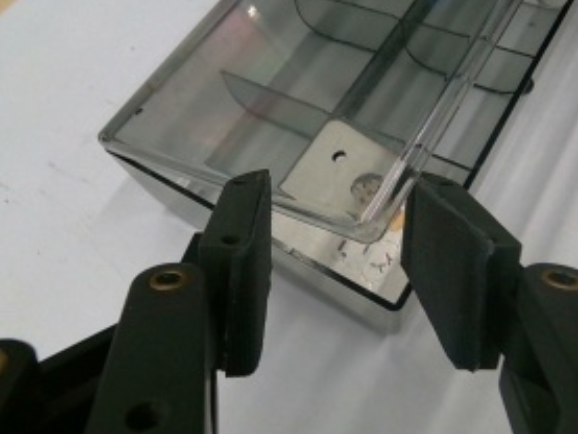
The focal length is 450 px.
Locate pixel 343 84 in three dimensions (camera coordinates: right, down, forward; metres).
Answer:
(0.027, -0.065, 0.218)

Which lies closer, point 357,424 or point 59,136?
point 357,424

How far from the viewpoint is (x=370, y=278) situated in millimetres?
155

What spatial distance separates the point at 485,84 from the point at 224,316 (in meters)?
0.17

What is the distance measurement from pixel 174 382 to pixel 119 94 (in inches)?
8.90

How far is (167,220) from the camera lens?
20.4cm

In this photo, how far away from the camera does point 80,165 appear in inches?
9.08

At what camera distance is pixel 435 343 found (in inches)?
6.17

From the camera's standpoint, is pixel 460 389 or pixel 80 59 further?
pixel 80 59

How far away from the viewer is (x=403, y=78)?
0.688 feet

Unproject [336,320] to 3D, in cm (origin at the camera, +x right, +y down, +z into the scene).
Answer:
(1.8, 3.8, 16.8)

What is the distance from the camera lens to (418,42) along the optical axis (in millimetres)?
212

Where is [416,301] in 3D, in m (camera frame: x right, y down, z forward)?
(0.047, 0.031, 0.165)

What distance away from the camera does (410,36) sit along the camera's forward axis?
211mm

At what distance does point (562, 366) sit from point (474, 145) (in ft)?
0.48

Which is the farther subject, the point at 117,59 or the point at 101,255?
the point at 117,59

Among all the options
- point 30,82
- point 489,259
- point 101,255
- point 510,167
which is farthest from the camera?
point 30,82

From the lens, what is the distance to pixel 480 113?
19.4 cm

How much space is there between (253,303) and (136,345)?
0.080ft

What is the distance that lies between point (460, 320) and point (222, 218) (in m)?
0.05

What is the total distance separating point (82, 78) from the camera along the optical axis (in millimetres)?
262

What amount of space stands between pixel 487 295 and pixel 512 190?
0.11 meters

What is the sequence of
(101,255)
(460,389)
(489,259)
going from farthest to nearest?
(101,255)
(460,389)
(489,259)
